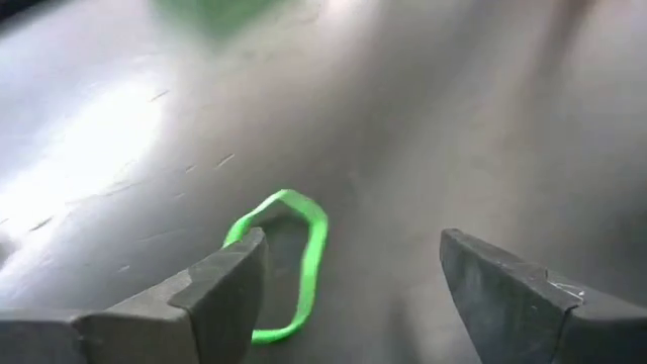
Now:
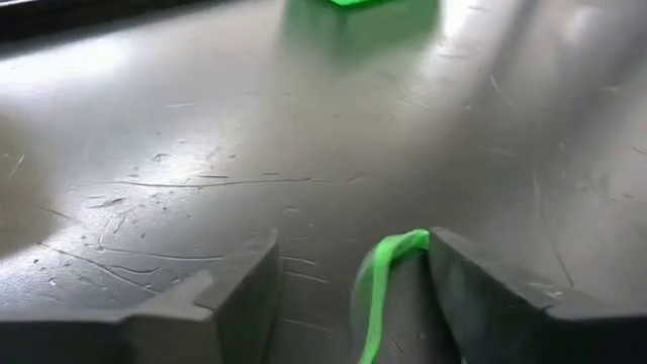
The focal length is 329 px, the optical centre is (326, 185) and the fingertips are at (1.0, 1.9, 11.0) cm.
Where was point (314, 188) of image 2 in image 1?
[195, 174]
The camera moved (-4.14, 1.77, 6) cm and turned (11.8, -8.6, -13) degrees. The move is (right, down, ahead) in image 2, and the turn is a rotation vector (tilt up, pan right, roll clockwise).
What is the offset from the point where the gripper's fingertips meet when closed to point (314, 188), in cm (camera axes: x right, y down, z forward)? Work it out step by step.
Match in image 1: (195, 174)
Lens distortion: small
Without the rotation = (195, 174) rotated by (-11.8, 8.6, 13) degrees = (247, 218)
Disparity in x = 247 - 314 = -67 px
Pixels from centre = 247 - 326 = -79 px
Depth = (focal length · move right - pixels from centre · move ahead) / disparity = (329 · (-4.14) - (-79) · 6) / (-67) = (-1362.06 - (-474)) / (-67) = -888.06 / (-67) = 13.3 cm
Right of the camera = (x - centre x) · depth / focal length = (314 - 326) · 13.3 / 329 = -0.5 cm
Down from the camera = (y - centre y) · depth / focal length = (188 - 185) · 13.3 / 329 = 0.1 cm
Offset = (right, down, depth) - fingertips = (-0.5, 0.1, 13.3) - (1.0, 1.9, 11.0) = (-1.5, -1.8, 2.3) cm
Between the fingers? no
